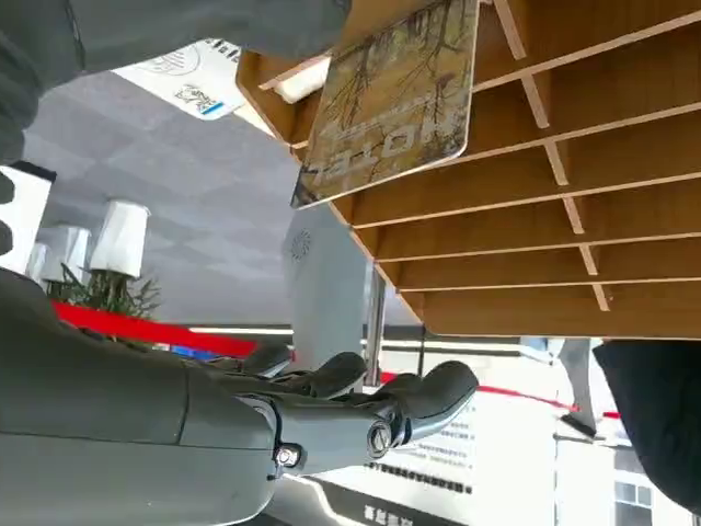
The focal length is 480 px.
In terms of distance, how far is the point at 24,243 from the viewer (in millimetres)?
2572

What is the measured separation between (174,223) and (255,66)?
3.258 metres

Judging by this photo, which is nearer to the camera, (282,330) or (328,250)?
(328,250)

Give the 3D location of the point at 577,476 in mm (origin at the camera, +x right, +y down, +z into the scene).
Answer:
(2546, 2395, 5385)

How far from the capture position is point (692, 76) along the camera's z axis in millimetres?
139

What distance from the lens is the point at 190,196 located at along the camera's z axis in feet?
8.782

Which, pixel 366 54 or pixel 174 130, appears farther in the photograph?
pixel 174 130

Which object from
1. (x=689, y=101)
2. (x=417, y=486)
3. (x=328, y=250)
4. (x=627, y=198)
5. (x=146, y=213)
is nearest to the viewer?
(x=689, y=101)

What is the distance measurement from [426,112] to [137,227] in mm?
3079

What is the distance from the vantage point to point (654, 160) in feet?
0.526

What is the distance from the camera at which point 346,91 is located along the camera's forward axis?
0.496 feet

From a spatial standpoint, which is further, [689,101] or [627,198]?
[627,198]

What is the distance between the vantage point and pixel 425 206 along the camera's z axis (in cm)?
21.2

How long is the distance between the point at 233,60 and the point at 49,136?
89.30 inches

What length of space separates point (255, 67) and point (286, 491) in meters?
7.347

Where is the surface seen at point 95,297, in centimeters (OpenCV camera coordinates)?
(-162.5, 22.0, 293.5)

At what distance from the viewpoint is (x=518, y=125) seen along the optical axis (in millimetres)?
168

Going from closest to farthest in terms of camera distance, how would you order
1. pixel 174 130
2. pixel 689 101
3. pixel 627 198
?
pixel 689 101, pixel 627 198, pixel 174 130

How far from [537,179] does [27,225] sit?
9.992 feet

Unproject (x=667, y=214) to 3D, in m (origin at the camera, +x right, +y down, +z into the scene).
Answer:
(0.115, -0.018, 0.176)

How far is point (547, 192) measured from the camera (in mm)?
180

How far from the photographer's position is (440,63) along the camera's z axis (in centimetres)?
12.7

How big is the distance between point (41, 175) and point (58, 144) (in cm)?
55.9
